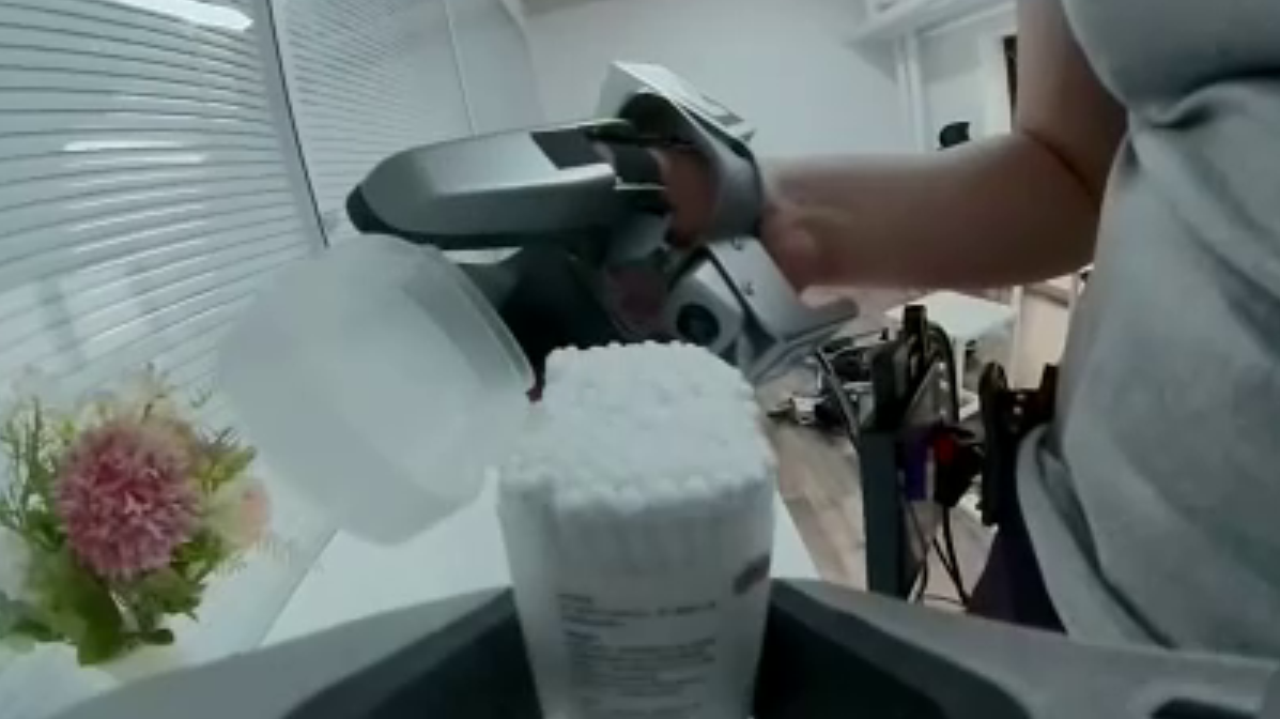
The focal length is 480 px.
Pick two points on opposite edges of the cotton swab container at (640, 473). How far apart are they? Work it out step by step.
Real size ≈ 4.6 cm
Edge pixels: (511, 561), (768, 561)
Size in the image = 768 - 511 = 257 px
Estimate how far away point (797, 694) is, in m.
0.086
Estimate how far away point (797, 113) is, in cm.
397.2
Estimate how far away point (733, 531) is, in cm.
7.8
